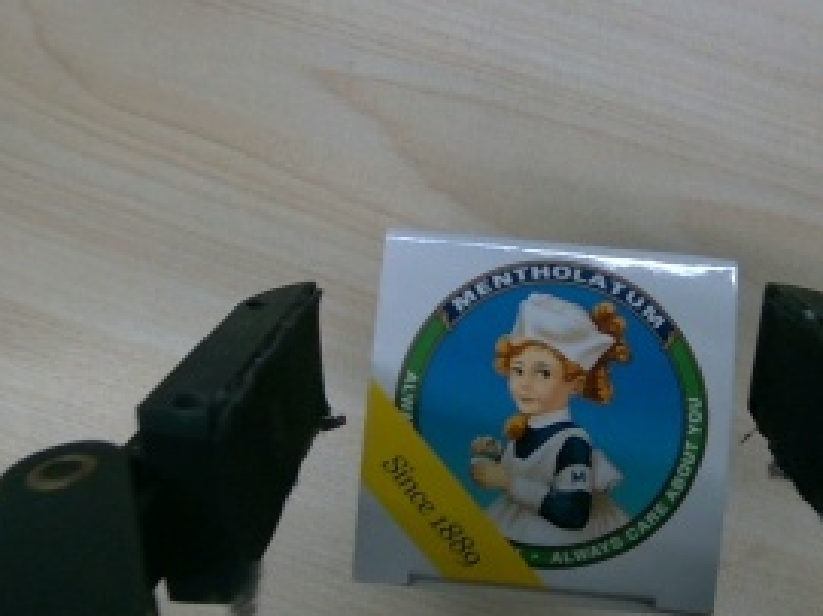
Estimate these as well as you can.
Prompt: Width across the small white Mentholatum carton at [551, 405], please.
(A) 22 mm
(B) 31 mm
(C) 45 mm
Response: (C) 45 mm

